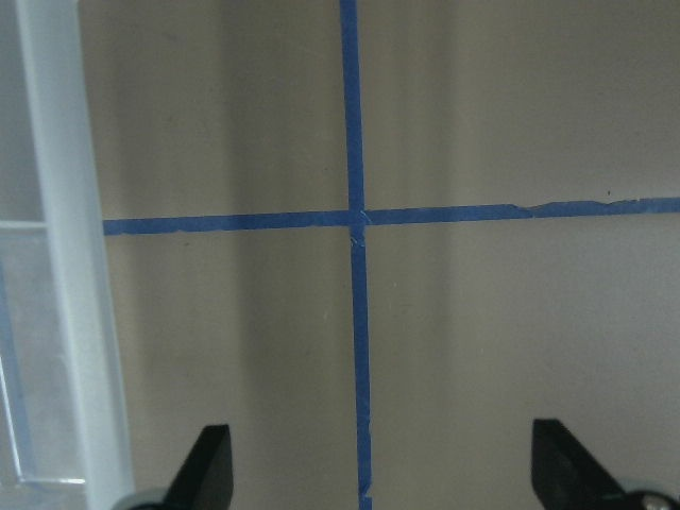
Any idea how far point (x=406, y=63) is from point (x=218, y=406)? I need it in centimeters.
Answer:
26 cm
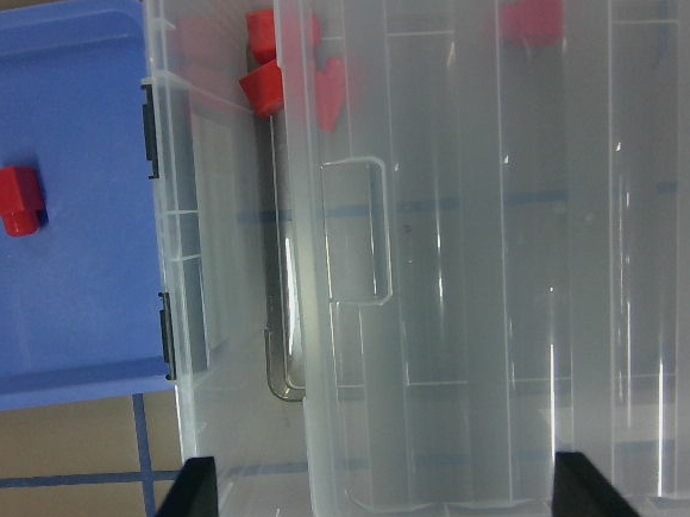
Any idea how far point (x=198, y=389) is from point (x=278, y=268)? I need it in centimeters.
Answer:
17 cm
